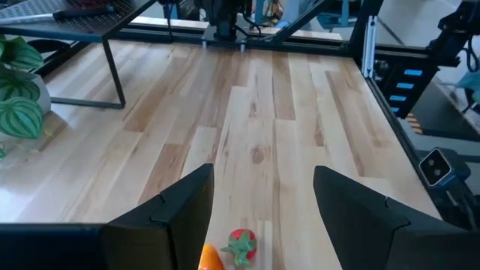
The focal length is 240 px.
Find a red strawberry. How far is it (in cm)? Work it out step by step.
Location: (242, 239)
Opposite edges: (229, 238), (254, 254)
Size in the image = sqrt((254 - 229)**2 + (254 - 238)**2) = 30 px
True size ~ 3.2 cm
Depth = focal length * true size / size in the image = 240 * 3.2 / 30 = 25.6 cm
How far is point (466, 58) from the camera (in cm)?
65.8
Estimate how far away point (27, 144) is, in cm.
38.1
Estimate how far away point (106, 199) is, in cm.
31.8
